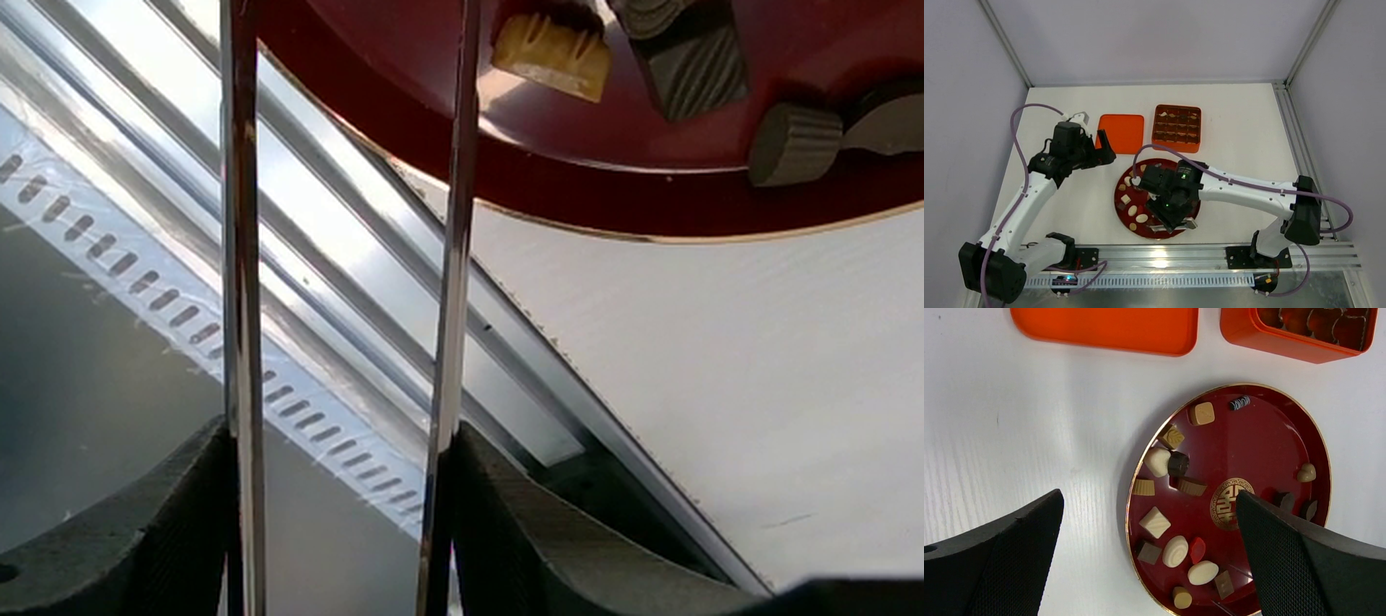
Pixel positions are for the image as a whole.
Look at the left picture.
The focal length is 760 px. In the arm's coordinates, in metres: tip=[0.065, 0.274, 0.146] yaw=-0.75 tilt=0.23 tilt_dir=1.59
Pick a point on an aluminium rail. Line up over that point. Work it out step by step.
Aluminium rail: pixel (314, 221)
Going straight down, the gripper lands at: (405, 162)
Gap right in the picture ≈ -0.035 m
Gap up in the picture ≈ -0.041 m
Picture right, in the arm's axes = (cos(yaw), sin(yaw)) = (cos(-0.75), sin(-0.75)) = (0.732, -0.682)
Picture up, in the arm's axes = (-sin(yaw), cos(yaw)) = (0.682, 0.732)
Move = gap right × picture right + gap up × picture up = -0.035 × (0.732, -0.682) + (-0.041) × (0.682, 0.732) = (-0.054, -0.006) m
Target = tip + move = (0.065, 0.274) + (-0.054, -0.006) = (0.011, 0.268) m
Distance to move = √((-0.054)² + (-0.006)²) = 0.054 m
Lined up before moving (within 0.02 m)? 0.054 ≥ 0.02, so no
